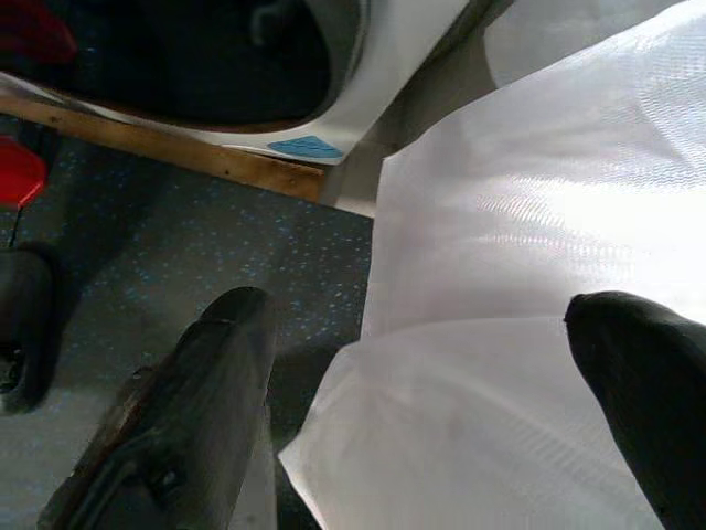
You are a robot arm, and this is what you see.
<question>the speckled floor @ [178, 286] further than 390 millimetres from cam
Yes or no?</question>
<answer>Yes.</answer>
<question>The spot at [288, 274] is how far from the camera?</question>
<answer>The camera sees the spot at [288, 274] at a depth of 623 millimetres.</answer>
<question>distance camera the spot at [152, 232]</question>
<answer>The distance between the lens and the spot at [152, 232] is 585 millimetres.</answer>
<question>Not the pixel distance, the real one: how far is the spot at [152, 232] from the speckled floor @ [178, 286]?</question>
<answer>Going straight from the spot at [152, 232] to the speckled floor @ [178, 286] covers 78 millimetres.</answer>
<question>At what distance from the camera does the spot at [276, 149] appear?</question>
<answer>Relative to the camera, the spot at [276, 149] sits at a depth of 617 millimetres.</answer>
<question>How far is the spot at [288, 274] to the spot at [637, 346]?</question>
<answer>The straight-line distance between the spot at [288, 274] and the spot at [637, 346] is 563 millimetres.</answer>
